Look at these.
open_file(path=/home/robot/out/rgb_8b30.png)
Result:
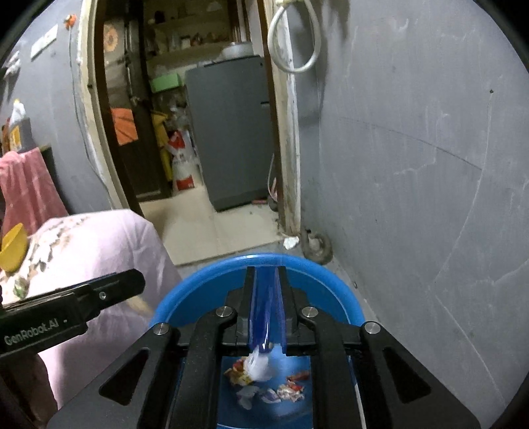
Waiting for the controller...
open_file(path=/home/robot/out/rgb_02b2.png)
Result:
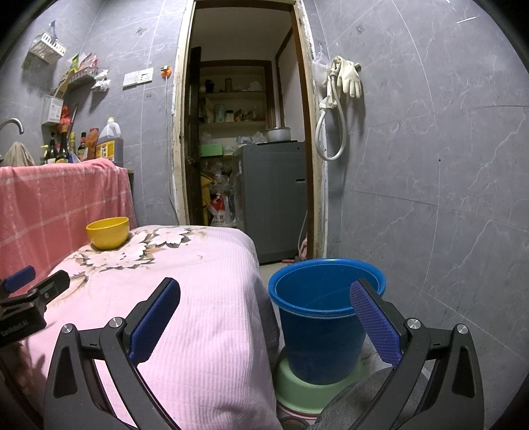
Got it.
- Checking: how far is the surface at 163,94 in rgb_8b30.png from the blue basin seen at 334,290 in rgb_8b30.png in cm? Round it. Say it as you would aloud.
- one hundred eighty-seven centimetres
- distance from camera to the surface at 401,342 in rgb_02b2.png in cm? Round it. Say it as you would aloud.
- five centimetres
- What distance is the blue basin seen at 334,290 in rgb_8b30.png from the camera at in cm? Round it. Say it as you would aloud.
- twenty-four centimetres
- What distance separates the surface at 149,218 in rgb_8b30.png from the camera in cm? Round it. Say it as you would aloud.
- one hundred twenty-nine centimetres
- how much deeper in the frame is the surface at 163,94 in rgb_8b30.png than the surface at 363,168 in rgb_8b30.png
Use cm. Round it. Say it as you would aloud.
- eighty-two centimetres
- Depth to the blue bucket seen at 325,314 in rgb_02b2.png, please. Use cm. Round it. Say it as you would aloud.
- thirty-one centimetres
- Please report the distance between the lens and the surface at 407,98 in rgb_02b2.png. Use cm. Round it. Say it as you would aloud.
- forty-eight centimetres
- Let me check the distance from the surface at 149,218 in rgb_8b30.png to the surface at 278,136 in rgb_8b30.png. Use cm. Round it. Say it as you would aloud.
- one hundred seven centimetres
